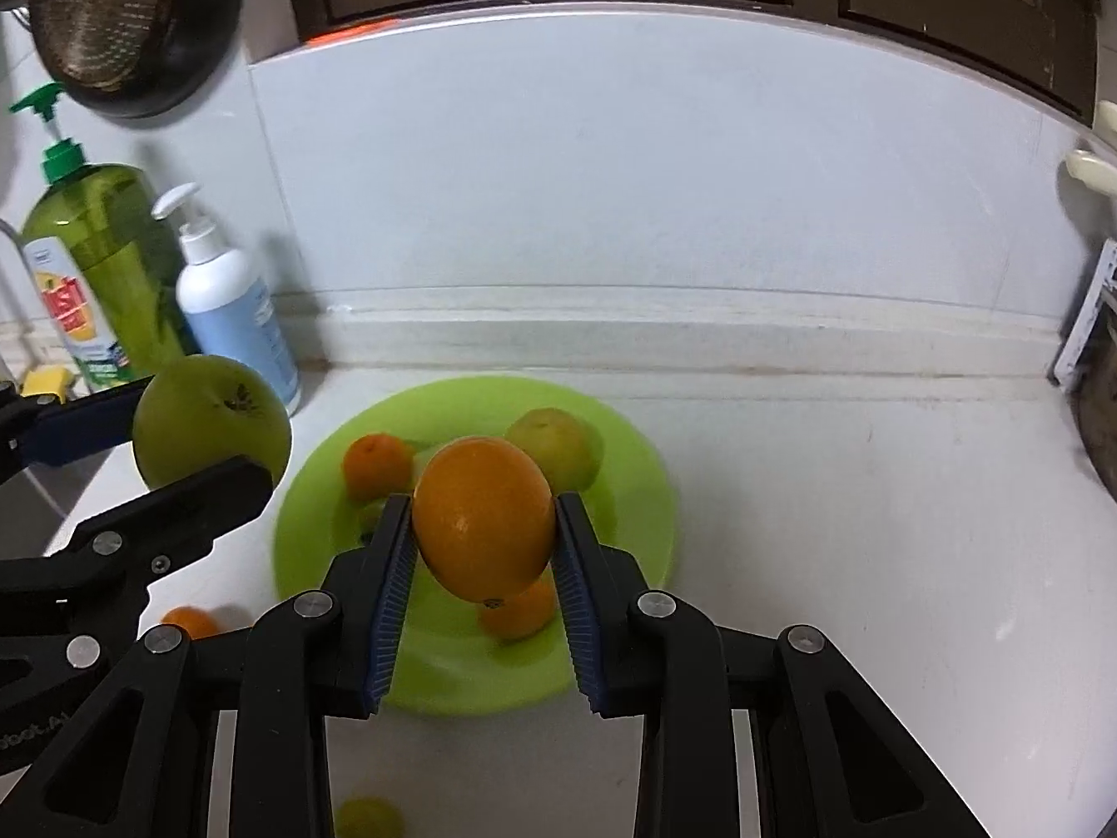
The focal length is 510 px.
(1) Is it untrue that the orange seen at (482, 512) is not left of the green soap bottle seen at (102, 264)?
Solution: no
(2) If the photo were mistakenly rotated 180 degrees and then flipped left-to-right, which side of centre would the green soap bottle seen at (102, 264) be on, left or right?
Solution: left
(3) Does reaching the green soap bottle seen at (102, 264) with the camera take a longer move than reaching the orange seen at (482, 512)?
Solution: yes
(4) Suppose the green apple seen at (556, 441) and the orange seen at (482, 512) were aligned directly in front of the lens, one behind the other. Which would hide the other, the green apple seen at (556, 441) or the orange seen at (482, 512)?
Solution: the orange
